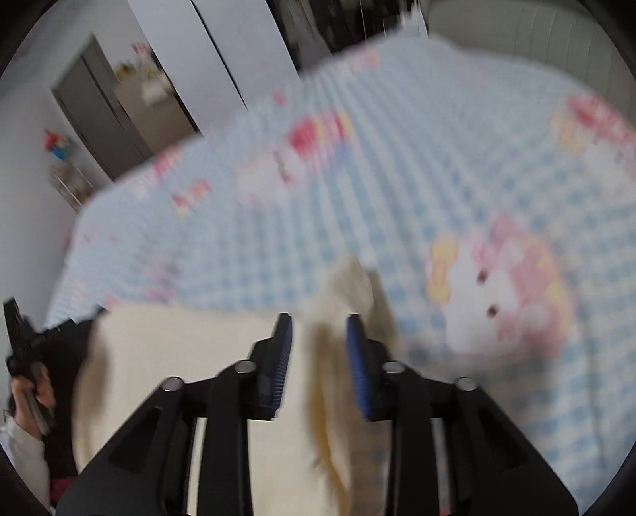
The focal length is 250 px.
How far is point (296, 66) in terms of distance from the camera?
1.170 meters

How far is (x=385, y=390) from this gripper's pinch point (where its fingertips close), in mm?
64

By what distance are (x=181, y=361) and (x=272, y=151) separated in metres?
0.379

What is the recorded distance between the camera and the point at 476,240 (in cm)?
18.7

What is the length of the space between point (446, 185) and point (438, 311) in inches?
5.31

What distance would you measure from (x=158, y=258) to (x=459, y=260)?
0.499m

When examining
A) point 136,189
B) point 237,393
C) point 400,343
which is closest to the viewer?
point 237,393

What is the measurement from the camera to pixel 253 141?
1.574 ft

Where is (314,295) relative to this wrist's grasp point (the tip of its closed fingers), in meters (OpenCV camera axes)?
(-0.004, 0.001, 0.115)

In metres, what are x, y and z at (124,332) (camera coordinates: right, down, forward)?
(-0.329, 0.127, 0.305)

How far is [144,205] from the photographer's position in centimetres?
61.3

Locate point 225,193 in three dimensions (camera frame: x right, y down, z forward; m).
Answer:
(-0.169, -0.120, 0.420)

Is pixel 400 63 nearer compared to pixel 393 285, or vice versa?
pixel 393 285

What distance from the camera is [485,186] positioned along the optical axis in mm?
199

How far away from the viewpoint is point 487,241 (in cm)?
17.9

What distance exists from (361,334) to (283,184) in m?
0.295

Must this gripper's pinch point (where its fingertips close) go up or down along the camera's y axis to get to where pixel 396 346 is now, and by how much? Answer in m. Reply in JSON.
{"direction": "down", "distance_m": 0.037}

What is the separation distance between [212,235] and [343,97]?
0.367 meters

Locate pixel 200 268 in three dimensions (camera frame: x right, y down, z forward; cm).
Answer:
(-17.4, 1.6, 33.7)

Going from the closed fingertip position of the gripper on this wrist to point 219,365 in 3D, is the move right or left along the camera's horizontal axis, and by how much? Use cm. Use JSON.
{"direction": "left", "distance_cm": 11.1}

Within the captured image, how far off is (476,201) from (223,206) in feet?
1.246

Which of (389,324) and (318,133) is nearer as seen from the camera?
(389,324)

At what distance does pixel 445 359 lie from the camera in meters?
0.164

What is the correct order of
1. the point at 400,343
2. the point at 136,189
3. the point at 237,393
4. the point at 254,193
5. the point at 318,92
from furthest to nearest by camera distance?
the point at 136,189, the point at 318,92, the point at 254,193, the point at 400,343, the point at 237,393

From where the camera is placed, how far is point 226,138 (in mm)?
591

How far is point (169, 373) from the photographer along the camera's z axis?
25.5 cm

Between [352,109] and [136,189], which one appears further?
[136,189]
